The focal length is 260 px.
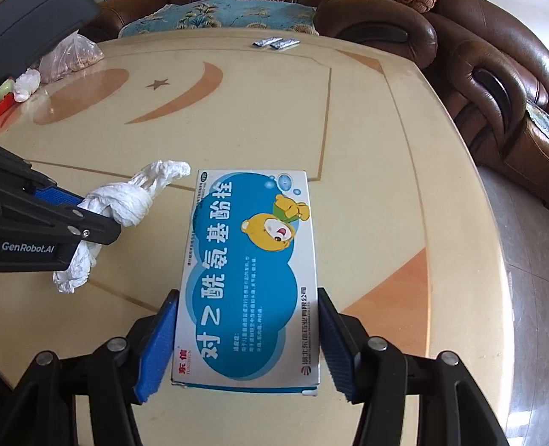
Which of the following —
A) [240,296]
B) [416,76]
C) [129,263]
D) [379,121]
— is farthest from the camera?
[416,76]

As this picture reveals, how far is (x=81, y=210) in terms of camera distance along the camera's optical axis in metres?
0.113

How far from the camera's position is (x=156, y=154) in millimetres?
227

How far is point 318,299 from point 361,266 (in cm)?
8.0

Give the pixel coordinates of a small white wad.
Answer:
(26, 83)

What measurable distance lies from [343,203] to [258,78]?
24.0cm

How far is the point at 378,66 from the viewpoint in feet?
1.387

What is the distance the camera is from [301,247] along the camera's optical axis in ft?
0.382

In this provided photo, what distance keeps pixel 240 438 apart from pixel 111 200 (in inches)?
6.39

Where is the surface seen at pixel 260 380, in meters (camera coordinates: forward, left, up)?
(0.086, 0.004, -0.060)

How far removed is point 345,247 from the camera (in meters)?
0.183

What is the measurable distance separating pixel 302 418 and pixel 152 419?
0.086m

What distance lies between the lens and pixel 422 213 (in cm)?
20.9

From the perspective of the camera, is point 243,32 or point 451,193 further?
point 243,32

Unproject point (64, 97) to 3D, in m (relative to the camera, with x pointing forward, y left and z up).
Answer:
(0.325, 0.382, 0.241)

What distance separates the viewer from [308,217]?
4.93 inches

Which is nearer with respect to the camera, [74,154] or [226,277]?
[226,277]

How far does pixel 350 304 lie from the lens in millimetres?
159
